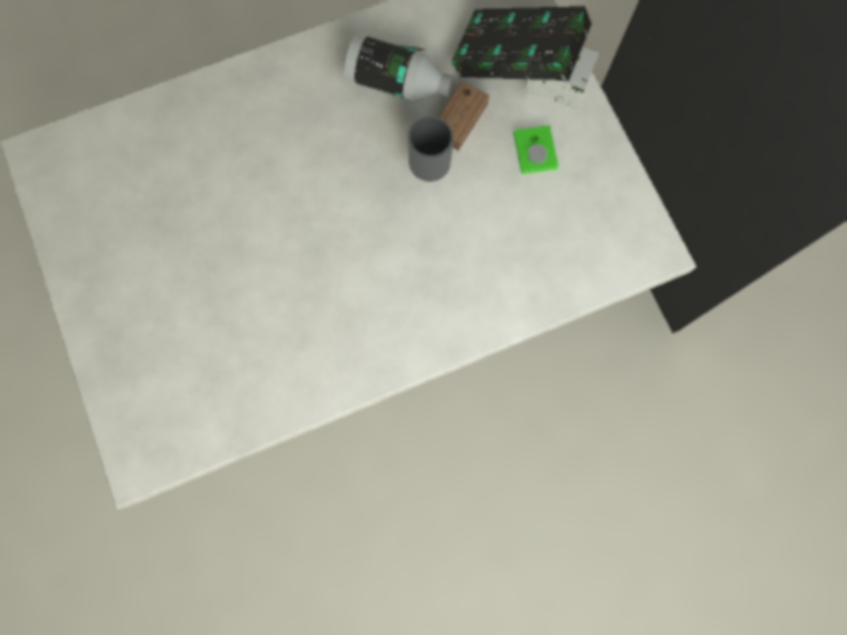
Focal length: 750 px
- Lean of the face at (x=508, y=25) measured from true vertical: 61 degrees
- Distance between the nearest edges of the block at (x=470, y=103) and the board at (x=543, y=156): 55 millimetres
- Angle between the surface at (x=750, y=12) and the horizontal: 90 degrees
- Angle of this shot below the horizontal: 76 degrees
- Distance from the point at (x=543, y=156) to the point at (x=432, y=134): 162 millimetres
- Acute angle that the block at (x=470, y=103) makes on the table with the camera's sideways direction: 59 degrees
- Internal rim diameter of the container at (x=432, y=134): 56 millimetres
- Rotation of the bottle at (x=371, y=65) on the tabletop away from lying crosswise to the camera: 18 degrees
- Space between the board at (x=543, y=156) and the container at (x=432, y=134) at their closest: 97 millimetres
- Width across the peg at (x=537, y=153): 27 millimetres
